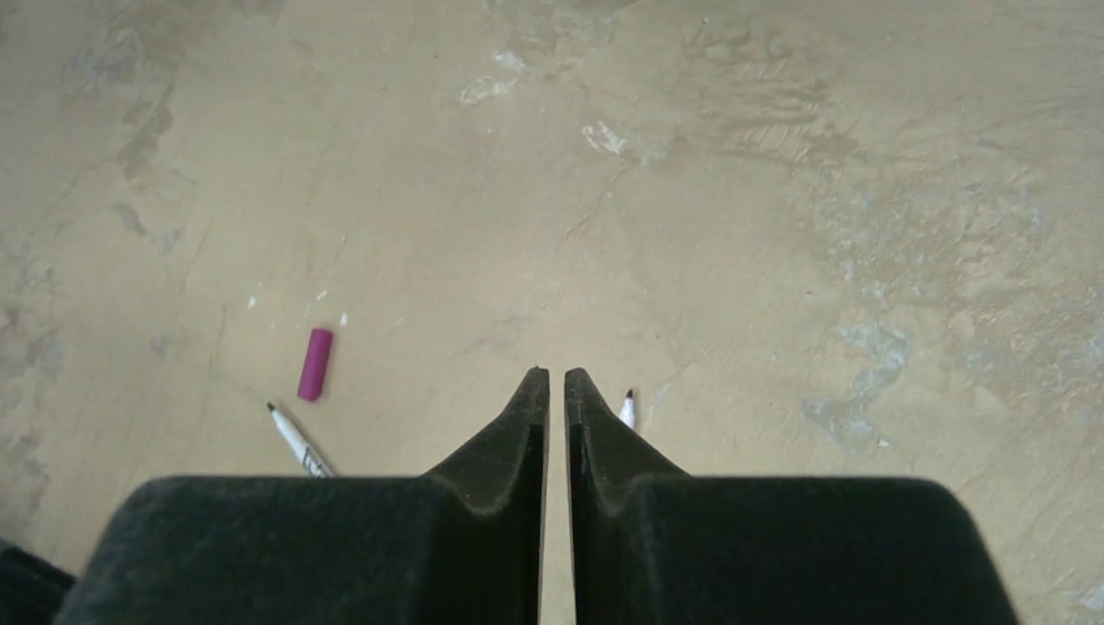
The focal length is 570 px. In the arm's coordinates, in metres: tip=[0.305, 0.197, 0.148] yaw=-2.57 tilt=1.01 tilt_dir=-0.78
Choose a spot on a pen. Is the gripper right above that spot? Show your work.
Pen: at (309, 456)
Spot straight below the gripper: (649, 372)
Error right in the picture ≈ -0.200 m
Error up in the picture ≈ -0.048 m
Picture right, in the arm's axes = (cos(yaw), sin(yaw)) = (cos(-2.57), sin(-2.57)) = (-0.841, -0.541)
Picture up, in the arm's axes = (-sin(yaw), cos(yaw)) = (0.541, -0.841)
Move = error right * picture right + error up * picture up = -0.200 * (-0.841, -0.541) + (-0.048) * (0.541, -0.841) = (0.142, 0.149) m
New position = tip + move = (0.305, 0.197) + (0.142, 0.149) = (0.447, 0.346) m
Length of the move = sqrt(0.142^2 + 0.149^2) = 0.206 m
Lined up (within 0.02 m)? 0.206 >= 0.02, so no
